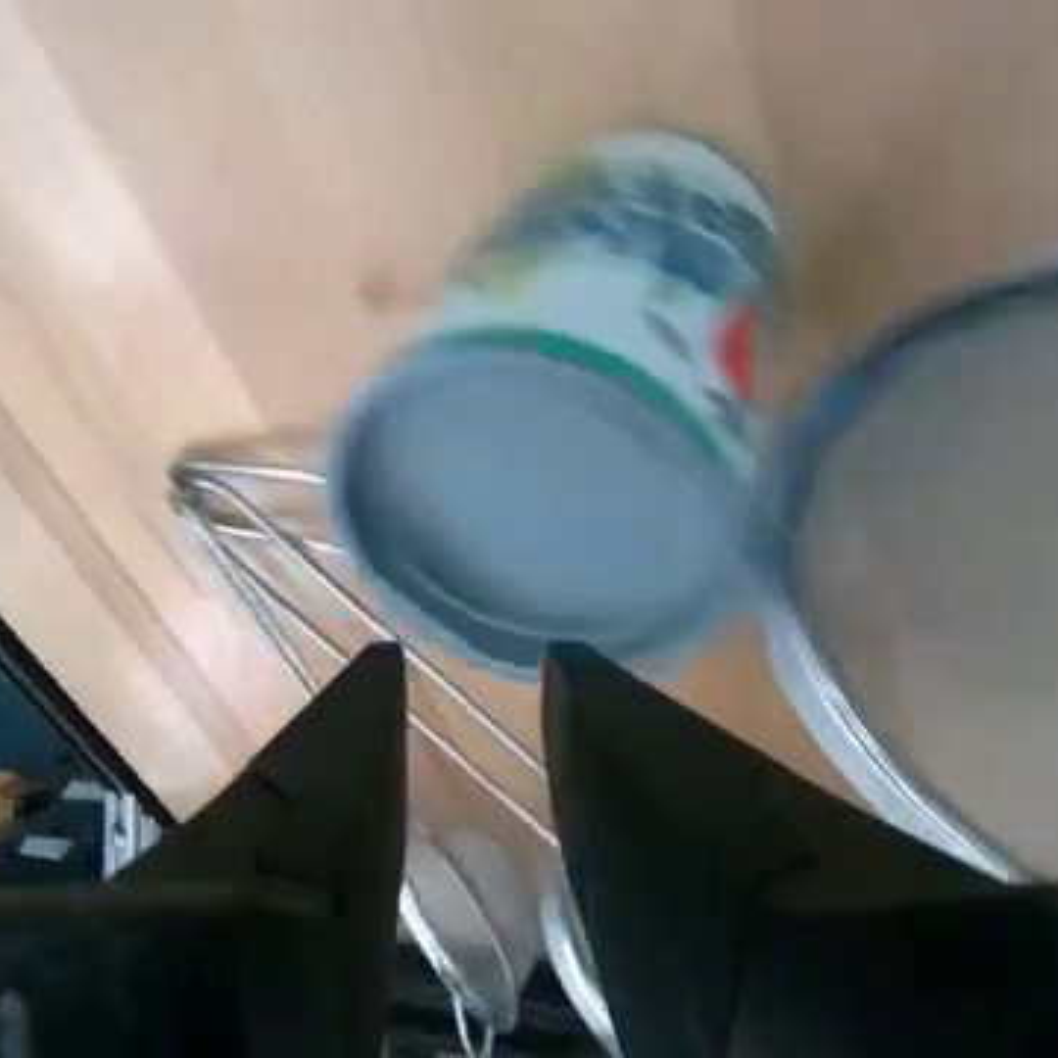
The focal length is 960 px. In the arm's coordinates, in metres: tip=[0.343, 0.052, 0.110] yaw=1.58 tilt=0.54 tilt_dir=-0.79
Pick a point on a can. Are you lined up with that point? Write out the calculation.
Can: at (559, 442)
Where the gripper would land: (557, 524)
Error right in the image ≈ -0.002 m
Error up in the image ≈ 0.013 m
Image right, in the arm's axes = (cos(yaw), sin(yaw)) = (cos(1.58), sin(1.58)) = (-0.009, 1.000)
Image up, in the arm's axes = (-sin(yaw), cos(yaw)) = (-1.000, -0.009)
Move = error right × image right + error up × image up = -0.002 × (-0.009, 1.000) + 0.013 × (-1.000, -0.009) = (-0.013, -0.002) m
Target = tip + move = (0.343, 0.052) + (-0.013, -0.002) = (0.330, 0.050) m
Distance to move = √((-0.013)² + (-0.002)²) = 0.013 m
Lined up (within 0.02 m)? 0.013 < 0.02, so yes
